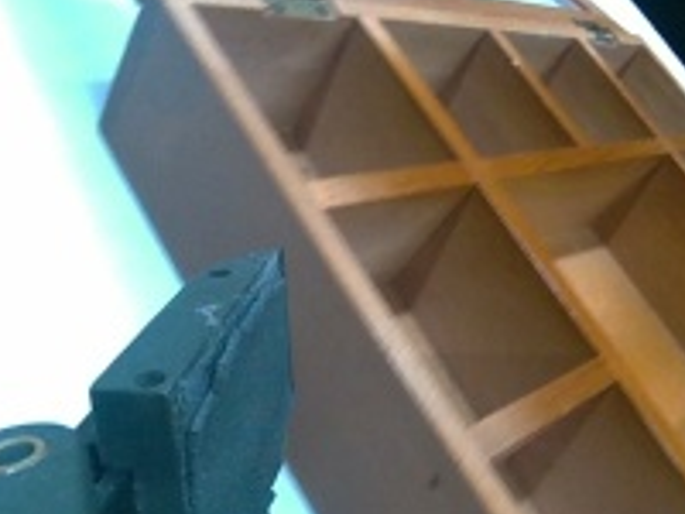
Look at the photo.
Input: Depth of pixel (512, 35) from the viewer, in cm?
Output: 27.7 cm.
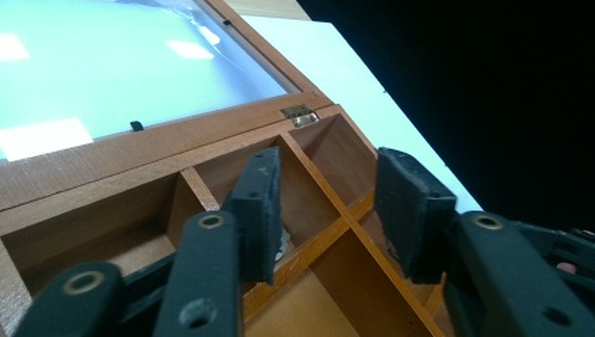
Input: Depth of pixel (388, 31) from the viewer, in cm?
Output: 97.6 cm.
